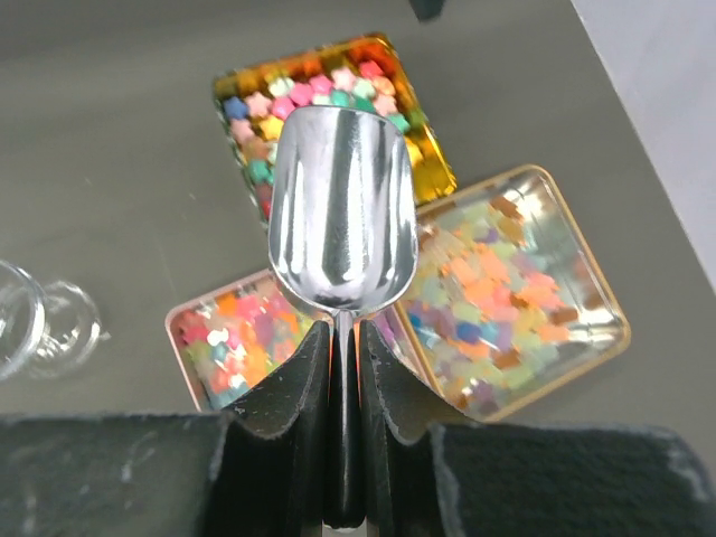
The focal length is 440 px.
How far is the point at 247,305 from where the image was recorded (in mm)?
379

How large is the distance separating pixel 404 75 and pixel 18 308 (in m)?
0.397

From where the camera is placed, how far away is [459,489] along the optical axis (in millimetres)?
32

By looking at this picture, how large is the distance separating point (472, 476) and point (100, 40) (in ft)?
1.713

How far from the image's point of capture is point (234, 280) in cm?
39.5

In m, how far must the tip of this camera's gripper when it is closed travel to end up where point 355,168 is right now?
0.062

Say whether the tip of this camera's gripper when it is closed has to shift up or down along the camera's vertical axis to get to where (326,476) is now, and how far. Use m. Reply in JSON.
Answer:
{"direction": "down", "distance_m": 0.025}

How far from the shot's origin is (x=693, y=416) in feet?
1.428

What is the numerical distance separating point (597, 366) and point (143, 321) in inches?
16.91

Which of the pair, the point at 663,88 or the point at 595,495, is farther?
the point at 663,88

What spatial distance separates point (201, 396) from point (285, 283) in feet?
0.798

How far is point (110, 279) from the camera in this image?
381 mm

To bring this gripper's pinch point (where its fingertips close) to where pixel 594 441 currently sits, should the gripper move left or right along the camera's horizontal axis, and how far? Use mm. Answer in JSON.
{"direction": "right", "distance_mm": 22}

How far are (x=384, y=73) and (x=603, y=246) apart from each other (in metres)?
0.289

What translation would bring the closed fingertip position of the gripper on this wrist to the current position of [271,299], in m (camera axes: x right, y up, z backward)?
(-0.072, -0.003, -0.234)

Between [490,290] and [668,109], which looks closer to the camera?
[490,290]

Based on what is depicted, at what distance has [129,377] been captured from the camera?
14.51 inches

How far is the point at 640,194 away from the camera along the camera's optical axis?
475 millimetres

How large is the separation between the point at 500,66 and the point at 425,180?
0.176m

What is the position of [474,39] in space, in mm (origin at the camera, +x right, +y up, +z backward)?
(129, 257, -479)

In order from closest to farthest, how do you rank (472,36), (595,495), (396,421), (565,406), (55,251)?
(595,495) → (396,421) → (55,251) → (565,406) → (472,36)

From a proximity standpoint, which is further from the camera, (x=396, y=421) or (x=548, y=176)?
(x=548, y=176)

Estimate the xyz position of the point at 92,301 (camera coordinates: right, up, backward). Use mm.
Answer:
(-229, -25, -375)

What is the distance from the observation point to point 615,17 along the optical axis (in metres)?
0.468

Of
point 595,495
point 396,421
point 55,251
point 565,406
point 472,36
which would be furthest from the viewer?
point 472,36

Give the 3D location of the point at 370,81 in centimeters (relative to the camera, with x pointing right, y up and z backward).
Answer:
(1.3, 18.9, -43.2)

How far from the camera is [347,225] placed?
0.515 ft
